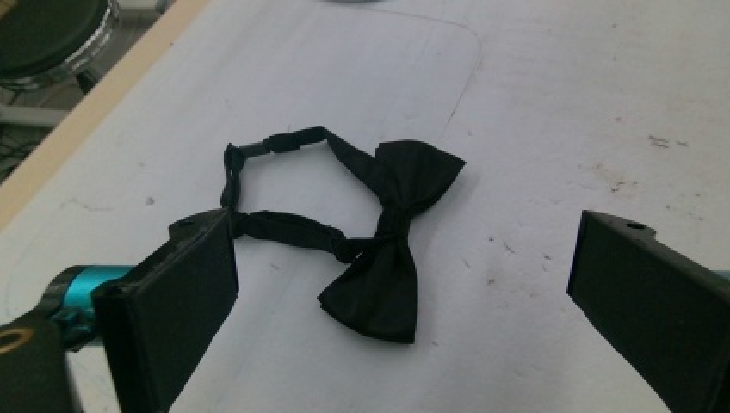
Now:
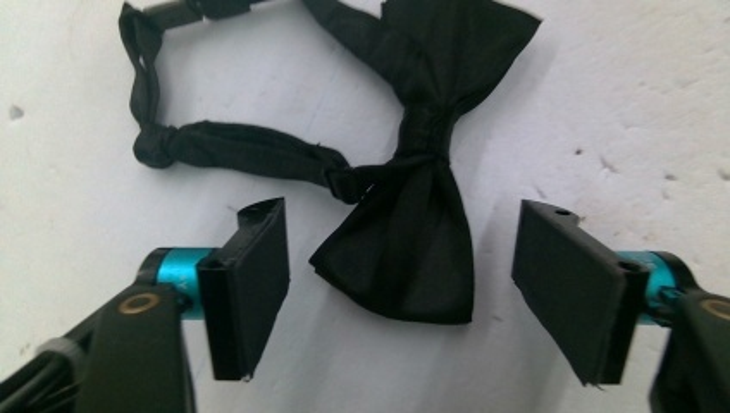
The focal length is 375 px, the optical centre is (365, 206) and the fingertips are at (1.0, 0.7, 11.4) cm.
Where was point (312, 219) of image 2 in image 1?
[323, 275]
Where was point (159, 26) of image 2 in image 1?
[245, 155]
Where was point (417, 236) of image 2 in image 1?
[383, 284]
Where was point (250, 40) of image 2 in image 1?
[297, 166]
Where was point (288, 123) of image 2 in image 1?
[314, 214]
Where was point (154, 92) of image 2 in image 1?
[236, 191]
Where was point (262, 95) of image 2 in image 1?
[301, 198]
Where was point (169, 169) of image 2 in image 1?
[239, 239]
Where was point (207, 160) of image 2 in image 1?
[262, 234]
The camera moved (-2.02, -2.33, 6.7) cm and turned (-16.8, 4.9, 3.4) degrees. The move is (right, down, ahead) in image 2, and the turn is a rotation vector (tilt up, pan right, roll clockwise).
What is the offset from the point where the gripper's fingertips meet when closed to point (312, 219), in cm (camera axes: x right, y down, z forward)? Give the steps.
In image 1: (323, 275)
Lens distortion: small
Without the rotation = (323, 275) rotated by (16.8, -4.9, -3.4) degrees = (292, 168)
Shift in y = 168 - 219 = -51 px
Pixels from centre = 168 - 206 = -38 px
Depth = (focal length × move down - pixels from centre × move ahead) / shift = (375 × (-2.33) - (-38) × 6.7) / (-51) = (-873.75 - (-254.6)) / (-51) = -619.15 / (-51) = 12.1 cm
Right of the camera = (x - centre x) × depth / focal length = (312 - 365) × 12.1 / 375 = -1.7 cm
Down from the camera = (y - centre y) × depth / focal length = (219 - 206) × 12.1 / 375 = 0.4 cm
Offset = (right, down, depth) - fingertips = (-1.7, 0.4, 12.1) - (1.0, 0.7, 11.4) = (-2.7, -0.3, 0.7) cm
If I closed now, would that point be between the fingertips? maybe
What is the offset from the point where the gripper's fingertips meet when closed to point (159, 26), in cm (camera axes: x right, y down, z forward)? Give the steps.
In image 1: (245, 155)
Lens distortion: small, but the parallax is too slight for a reliable depth
Depth ≈ 13.0 cm
Right of the camera = (x - centre x) × depth / focal length = (159 - 365) × 13.0 / 375 = -7.1 cm
Down from the camera = (y - centre y) × depth / focal length = (26 - 206) × 13.0 / 375 = -6.2 cm
Offset = (right, down, depth) - fingertips = (-7.1, -6.2, 13.0) - (1.0, 0.7, 11.4) = (-8.1, -6.9, 1.6) cm
If I closed now, would that point be between the fingertips? no
